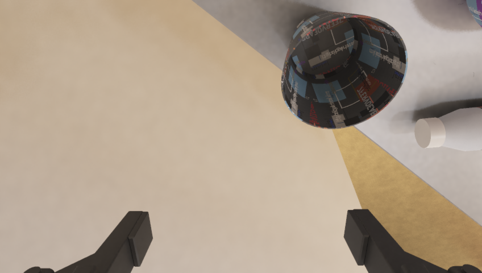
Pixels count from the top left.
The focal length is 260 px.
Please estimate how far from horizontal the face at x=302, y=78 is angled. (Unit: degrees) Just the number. 79
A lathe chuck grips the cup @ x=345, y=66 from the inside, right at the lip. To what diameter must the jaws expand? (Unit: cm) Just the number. 8
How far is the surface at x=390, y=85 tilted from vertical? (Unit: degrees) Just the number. 8
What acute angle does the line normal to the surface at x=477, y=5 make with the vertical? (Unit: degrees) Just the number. 88
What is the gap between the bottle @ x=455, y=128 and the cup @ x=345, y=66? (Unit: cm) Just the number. 10
